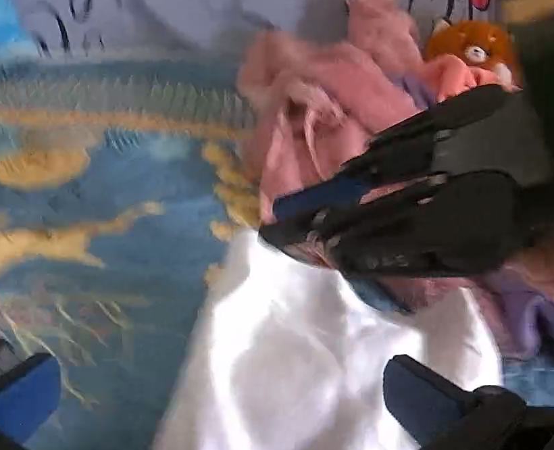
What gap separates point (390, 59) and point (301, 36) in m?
0.265

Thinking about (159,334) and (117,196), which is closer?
(159,334)

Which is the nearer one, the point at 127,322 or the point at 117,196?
the point at 127,322

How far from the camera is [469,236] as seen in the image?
183mm

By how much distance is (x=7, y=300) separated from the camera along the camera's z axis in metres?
0.300

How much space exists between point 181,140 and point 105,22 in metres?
0.291

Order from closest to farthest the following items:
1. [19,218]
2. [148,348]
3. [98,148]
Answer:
[148,348] → [19,218] → [98,148]

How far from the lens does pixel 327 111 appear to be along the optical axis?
1.460 ft

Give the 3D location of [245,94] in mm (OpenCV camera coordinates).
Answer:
(-33, -146, 550)

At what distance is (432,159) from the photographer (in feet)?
0.736

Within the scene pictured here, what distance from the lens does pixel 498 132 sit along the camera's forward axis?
0.647ft

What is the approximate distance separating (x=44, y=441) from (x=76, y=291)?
0.110m

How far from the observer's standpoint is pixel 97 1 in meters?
0.610

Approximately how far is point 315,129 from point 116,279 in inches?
8.71

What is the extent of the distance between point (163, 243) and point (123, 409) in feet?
0.442

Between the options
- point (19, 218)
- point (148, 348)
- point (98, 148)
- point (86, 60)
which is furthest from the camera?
point (86, 60)

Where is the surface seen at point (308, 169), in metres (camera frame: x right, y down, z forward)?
(0.027, -0.047, 0.431)

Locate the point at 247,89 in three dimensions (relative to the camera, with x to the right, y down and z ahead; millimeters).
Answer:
(-32, -155, 562)

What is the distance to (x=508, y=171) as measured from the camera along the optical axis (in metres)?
0.181

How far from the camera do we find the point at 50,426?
23.8 cm

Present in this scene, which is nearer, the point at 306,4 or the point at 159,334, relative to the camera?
the point at 159,334

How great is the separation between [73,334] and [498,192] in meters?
0.248

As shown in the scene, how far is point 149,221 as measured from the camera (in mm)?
374
